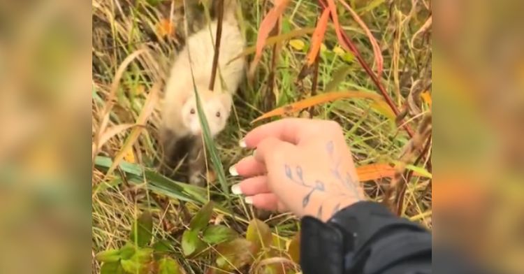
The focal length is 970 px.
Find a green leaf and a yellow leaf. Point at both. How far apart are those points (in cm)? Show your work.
Green leaf: at (210, 142), depth ≈ 137.4 cm
Yellow leaf: at (317, 101), depth ≈ 136.2 cm
Gap across the image ≈ 16.1 cm
Depth gap = 137.4 − 136.2 = 1.2 cm
Total distance = √(gap across the image² + depth gap²) = √(16.1² + 1.2²) = 16.1 cm
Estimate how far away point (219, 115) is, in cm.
137.0
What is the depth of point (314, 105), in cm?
136.3
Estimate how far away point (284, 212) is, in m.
1.371
